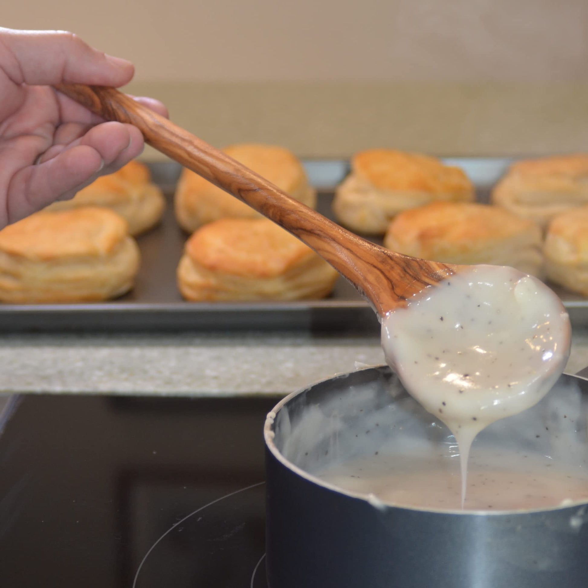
In the actual world, the spot at pixel (13, 318) is how far from the baked biscuit at (250, 264)?
13.8 cm or so.
Depth of the wooden spoon from the viewer?
Looks like 46.6 cm.
which is nearer, the spot at pixel (221, 165) or the baked biscuit at (250, 264)
Closer: the spot at pixel (221, 165)
What's the depth to the spot at pixel (16, 101)?
56.6 cm.
For this image, determine the depth of the spot at pixel (13, 318).
I'd estimate 62.8 cm.
